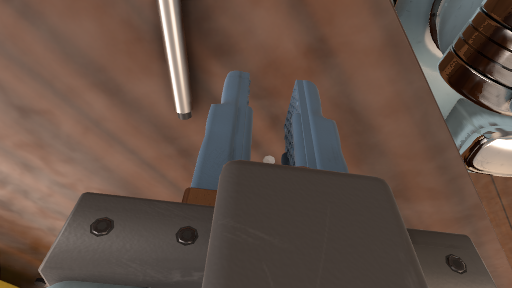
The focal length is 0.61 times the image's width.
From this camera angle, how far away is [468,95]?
35.1 cm

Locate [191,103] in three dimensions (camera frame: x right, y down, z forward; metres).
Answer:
(-0.052, -0.033, 0.255)

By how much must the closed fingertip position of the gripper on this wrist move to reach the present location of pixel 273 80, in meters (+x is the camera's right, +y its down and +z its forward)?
(0.008, -0.029, 0.094)

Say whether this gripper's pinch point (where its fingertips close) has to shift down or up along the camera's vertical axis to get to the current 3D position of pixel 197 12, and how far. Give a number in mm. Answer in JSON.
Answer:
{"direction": "up", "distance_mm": 69}

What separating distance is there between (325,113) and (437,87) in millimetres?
417

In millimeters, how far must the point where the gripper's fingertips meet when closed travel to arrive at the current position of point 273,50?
91

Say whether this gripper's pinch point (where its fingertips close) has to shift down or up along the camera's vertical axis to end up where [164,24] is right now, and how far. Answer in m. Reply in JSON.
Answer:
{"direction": "up", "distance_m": 0.057}

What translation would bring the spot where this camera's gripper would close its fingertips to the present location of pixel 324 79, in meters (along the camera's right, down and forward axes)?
(0.048, -0.029, 0.092)

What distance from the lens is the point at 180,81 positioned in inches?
9.31

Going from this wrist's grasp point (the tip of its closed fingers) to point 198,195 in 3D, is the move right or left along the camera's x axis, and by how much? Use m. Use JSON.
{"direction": "left", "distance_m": 0.022}

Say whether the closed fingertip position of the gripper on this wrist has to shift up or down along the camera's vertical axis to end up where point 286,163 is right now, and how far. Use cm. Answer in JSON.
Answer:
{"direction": "down", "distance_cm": 3.0}

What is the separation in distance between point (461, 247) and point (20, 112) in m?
0.332

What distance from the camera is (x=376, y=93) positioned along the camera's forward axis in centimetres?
25.6

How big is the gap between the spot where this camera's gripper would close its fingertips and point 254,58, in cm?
9.3

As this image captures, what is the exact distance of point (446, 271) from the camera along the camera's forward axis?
2.78 inches

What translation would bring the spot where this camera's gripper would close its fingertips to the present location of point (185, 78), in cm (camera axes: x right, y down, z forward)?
(-5.9, -2.7, 8.0)

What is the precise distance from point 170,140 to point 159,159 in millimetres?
29

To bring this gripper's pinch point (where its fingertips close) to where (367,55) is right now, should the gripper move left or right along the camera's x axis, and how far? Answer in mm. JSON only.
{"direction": "right", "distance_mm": 76}

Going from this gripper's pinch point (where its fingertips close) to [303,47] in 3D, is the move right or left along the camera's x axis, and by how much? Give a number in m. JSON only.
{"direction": "right", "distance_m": 0.029}

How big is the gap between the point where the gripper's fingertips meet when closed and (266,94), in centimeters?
10.5
